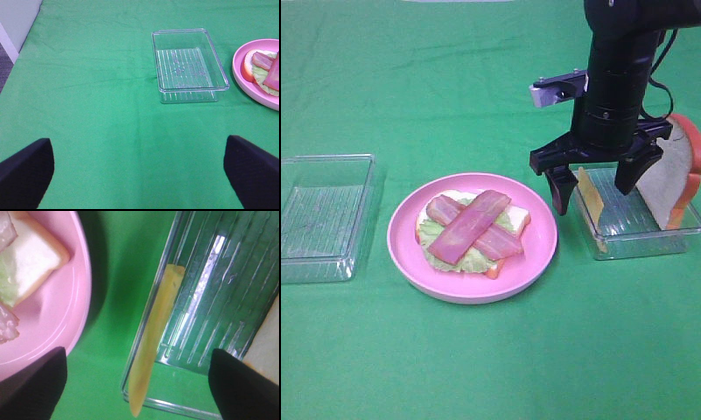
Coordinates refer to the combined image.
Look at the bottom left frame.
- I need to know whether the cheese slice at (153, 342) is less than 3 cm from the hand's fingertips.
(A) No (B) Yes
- (B)
